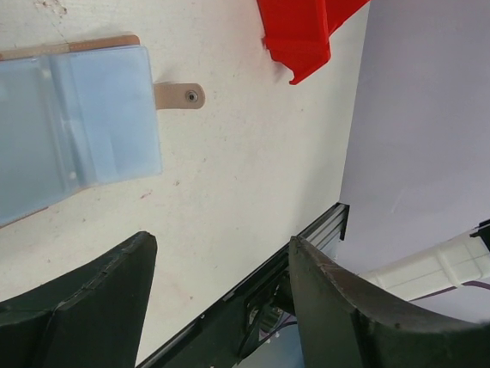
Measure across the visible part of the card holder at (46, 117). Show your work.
Physical size ≈ 9.4 cm
Opposite edges: (30, 57), (74, 192)
Apparent size = √((74 − 30)² + (192 − 57)²) = 142 px
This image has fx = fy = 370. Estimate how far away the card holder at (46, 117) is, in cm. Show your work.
Depth = focal length × physical size ÷ apparent size = 370 × 9.4 ÷ 142 = 24.5 cm
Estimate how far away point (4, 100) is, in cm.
21.5
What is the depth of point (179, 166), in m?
0.370
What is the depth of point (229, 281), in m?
0.519
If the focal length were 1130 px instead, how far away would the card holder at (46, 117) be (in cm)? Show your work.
Depth = focal length × physical size ÷ apparent size = 1130 × 9.4 ÷ 142 = 74.8 cm
